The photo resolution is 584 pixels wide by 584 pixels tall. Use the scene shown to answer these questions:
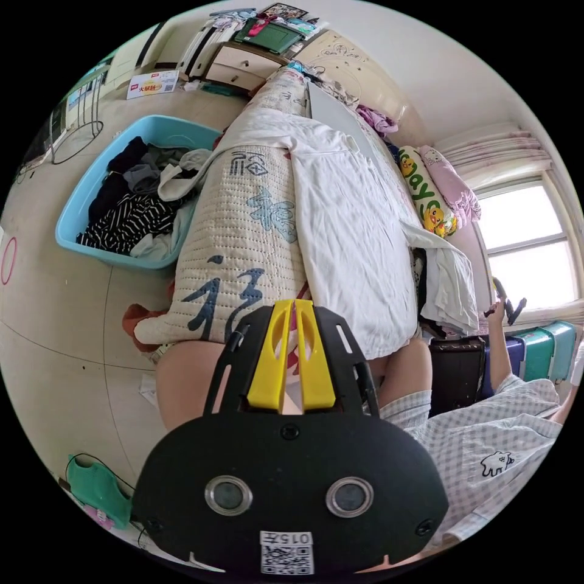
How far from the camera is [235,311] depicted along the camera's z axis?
18.3 cm

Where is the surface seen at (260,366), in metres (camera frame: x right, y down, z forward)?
(-0.016, 0.032, 0.074)

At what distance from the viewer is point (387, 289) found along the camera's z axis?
394mm

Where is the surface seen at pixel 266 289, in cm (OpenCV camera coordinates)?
(-3.4, -1.0, 20.4)

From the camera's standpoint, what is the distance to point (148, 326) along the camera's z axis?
0.184m

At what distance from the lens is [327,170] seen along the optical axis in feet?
1.092

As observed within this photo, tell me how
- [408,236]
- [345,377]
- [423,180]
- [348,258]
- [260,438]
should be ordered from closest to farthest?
[260,438] → [345,377] → [348,258] → [408,236] → [423,180]

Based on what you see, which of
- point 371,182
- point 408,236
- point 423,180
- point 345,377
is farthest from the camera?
point 423,180

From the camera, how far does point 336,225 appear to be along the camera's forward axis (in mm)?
296

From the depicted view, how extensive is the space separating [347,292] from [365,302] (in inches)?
2.63

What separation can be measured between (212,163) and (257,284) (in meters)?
0.296

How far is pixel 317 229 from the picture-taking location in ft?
0.868

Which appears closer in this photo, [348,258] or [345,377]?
[345,377]

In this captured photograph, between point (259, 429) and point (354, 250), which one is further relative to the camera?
point (354, 250)

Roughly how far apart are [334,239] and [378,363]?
0.475m

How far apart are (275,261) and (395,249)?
0.460 metres

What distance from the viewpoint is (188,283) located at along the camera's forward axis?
0.180m

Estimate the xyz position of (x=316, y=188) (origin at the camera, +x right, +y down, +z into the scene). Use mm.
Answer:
(44, -214, 292)

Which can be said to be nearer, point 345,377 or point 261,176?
point 345,377

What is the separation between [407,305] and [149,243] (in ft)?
2.665

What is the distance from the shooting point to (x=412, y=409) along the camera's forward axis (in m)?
0.377

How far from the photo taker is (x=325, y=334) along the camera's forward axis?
0.091 metres

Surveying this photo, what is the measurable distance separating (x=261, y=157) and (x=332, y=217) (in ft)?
0.574
